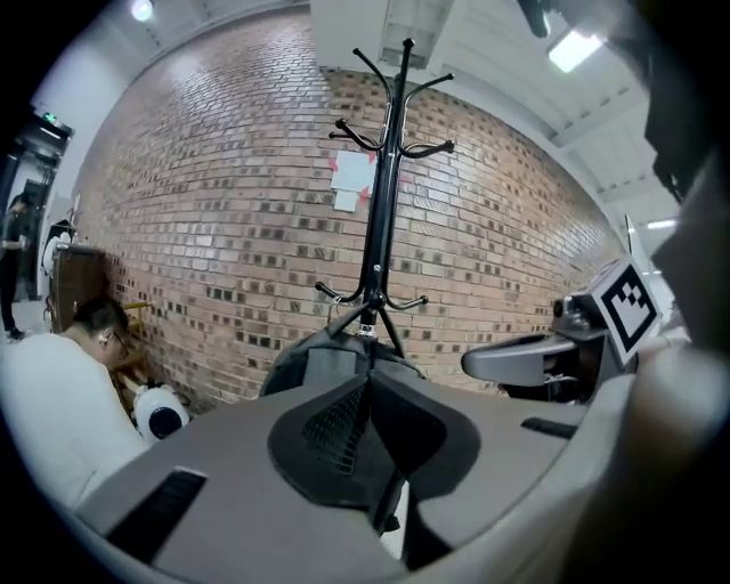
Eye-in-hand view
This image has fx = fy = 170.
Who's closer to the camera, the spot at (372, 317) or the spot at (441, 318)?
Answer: The spot at (372, 317)
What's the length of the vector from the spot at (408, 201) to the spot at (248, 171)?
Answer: 0.788 m
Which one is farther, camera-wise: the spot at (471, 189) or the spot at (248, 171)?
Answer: The spot at (471, 189)
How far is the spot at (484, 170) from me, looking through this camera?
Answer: 0.744 m
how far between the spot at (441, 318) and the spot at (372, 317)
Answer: 0.554 m
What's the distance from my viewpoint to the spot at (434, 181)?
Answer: 0.720 m
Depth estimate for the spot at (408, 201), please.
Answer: 0.714 m
